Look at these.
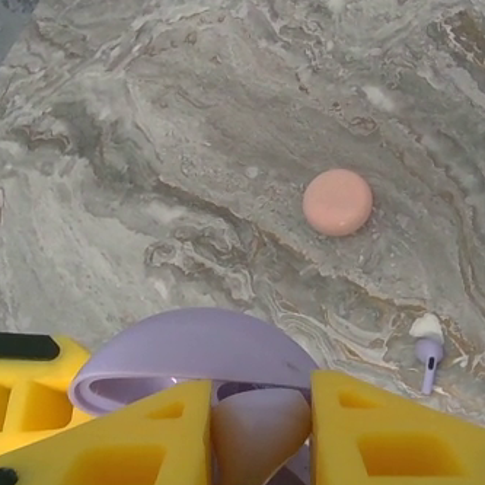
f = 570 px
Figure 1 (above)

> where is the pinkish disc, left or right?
right
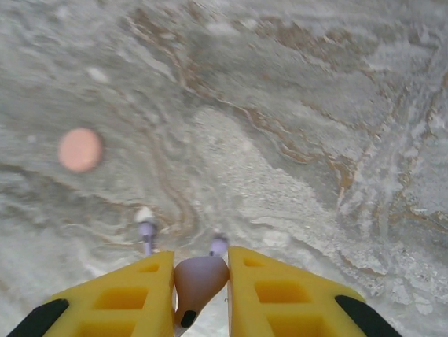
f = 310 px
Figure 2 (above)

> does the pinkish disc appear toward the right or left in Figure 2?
left
